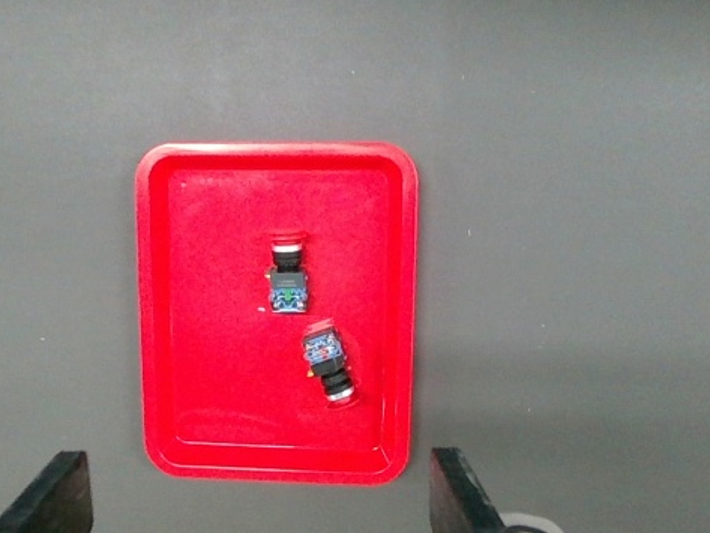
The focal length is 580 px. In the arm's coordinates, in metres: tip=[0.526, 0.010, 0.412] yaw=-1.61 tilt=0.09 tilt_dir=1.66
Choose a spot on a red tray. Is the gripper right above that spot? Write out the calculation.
Red tray: at (161, 353)
Where the gripper would land: (326, 288)
Error right in the image ~ -0.168 m
Error up in the image ~ -0.064 m
Image right, in the arm's axes = (cos(yaw), sin(yaw)) = (cos(-1.61), sin(-1.61)) = (-0.039, -0.999)
Image up, in the arm's axes = (-sin(yaw), cos(yaw)) = (0.999, -0.039)
Move = error right * image right + error up * image up = -0.168 * (-0.039, -0.999) + (-0.064) * (0.999, -0.039) = (-0.057, 0.170) m
New position = tip + move = (0.526, 0.010) + (-0.057, 0.170) = (0.469, 0.180) m
Distance to move = sqrt((-0.057)**2 + 0.170**2) = 0.179 m
Lined up (within 0.02 m)? 0.179 >= 0.02, so no
